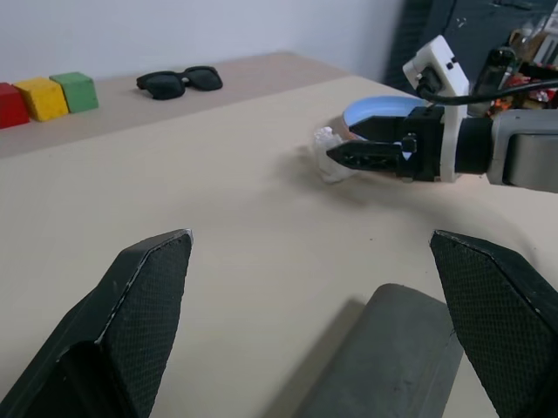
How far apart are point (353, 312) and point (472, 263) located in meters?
0.171

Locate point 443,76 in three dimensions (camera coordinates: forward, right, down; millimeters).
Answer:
(262, 126, -106)

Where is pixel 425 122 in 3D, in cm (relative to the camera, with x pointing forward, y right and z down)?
(29.3, 12.6, -7.9)

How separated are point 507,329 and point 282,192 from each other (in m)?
0.292

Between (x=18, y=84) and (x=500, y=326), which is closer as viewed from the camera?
(x=500, y=326)

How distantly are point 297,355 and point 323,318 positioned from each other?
0.112ft

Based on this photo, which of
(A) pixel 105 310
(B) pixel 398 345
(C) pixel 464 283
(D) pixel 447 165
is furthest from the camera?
(D) pixel 447 165

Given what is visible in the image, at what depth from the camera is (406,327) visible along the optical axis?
196 mm

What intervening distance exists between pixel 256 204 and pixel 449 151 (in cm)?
17.6

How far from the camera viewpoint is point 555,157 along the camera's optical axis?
24.3cm

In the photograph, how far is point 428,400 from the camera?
0.166m

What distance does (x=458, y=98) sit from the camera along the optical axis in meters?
0.249

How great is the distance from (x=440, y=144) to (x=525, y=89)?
0.228 ft

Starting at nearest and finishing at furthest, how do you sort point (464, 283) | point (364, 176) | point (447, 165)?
point (464, 283), point (447, 165), point (364, 176)

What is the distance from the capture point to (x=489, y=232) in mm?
335

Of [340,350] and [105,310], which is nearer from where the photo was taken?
[105,310]

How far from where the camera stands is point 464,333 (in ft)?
0.279

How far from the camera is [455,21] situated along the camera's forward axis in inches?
37.37

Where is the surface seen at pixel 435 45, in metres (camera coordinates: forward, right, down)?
(0.260, 0.120, -0.130)

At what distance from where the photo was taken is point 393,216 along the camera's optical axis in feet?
1.114

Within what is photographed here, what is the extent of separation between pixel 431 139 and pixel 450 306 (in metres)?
0.236

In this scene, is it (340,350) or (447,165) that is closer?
(340,350)

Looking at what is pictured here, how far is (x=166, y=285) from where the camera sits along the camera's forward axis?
0.082 meters
